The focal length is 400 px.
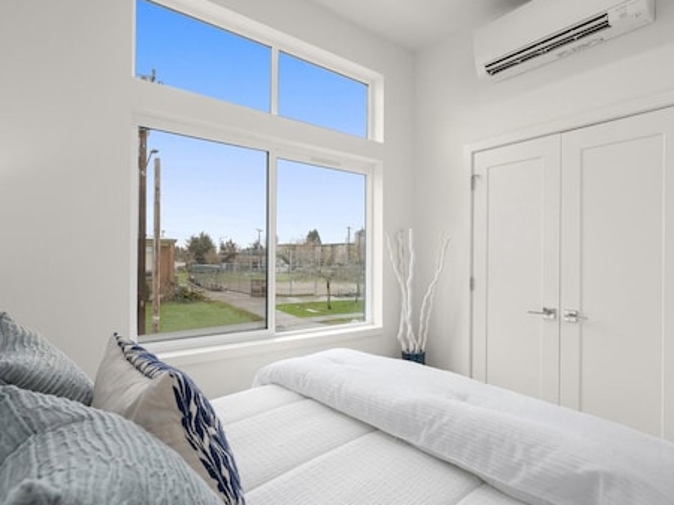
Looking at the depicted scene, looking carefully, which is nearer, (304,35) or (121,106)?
(121,106)

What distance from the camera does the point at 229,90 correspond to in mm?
2704

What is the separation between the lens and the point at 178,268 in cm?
253

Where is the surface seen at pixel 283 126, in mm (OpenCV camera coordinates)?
(-363, -858, 2783)

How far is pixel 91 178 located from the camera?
2063mm

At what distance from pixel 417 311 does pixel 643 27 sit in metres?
2.37

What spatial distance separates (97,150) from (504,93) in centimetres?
259

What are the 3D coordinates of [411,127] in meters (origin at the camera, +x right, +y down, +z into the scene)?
(0.65, -1.08, 3.51)

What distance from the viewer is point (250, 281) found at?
2.85m

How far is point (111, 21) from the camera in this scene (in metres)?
2.12

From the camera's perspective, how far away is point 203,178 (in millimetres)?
2638

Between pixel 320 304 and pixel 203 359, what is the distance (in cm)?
109

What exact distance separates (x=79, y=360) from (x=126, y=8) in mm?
1823

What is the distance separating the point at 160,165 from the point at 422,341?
2277 mm

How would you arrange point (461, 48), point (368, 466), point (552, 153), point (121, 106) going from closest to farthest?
point (368, 466), point (121, 106), point (552, 153), point (461, 48)

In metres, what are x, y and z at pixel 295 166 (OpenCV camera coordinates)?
(-0.31, -0.65, 3.07)

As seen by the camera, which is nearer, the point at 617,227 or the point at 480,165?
the point at 617,227

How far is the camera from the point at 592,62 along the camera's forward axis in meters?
2.43

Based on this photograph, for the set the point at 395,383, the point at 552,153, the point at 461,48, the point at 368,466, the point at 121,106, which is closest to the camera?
the point at 368,466

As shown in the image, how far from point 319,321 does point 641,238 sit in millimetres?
2175

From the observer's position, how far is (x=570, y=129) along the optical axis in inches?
99.3

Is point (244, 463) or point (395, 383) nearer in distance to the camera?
point (244, 463)

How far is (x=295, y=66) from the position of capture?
3018mm
